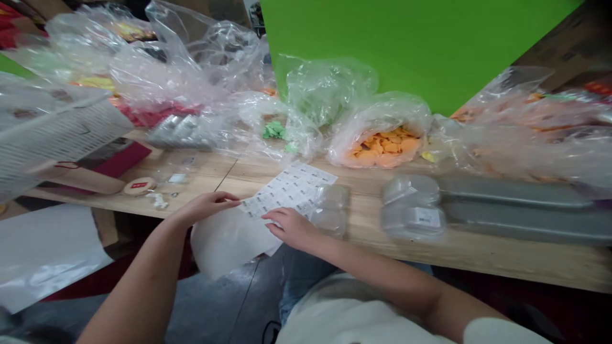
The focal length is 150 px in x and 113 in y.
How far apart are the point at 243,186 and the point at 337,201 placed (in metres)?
0.284

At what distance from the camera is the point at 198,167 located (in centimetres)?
49.0

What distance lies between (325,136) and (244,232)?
473 millimetres

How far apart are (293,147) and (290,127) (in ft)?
0.288

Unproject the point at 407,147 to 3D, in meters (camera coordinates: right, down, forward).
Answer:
(0.327, -0.106, 0.503)

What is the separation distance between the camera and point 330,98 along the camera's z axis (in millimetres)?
423

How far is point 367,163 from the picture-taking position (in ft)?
1.644

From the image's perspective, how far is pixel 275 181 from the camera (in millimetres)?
468

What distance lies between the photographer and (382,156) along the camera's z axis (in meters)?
0.493

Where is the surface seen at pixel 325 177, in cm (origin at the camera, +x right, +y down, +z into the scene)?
(5.2, 2.6, 47.4)

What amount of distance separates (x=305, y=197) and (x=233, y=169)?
271 millimetres

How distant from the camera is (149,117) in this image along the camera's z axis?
2.031 ft

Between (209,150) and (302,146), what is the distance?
1.042 ft

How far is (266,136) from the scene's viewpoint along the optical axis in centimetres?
58.1

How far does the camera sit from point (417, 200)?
12.52 inches

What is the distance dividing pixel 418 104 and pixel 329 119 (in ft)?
0.772

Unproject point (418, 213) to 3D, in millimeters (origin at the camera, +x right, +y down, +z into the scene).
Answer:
(203, 105, 280)

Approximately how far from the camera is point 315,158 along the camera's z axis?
1.698ft
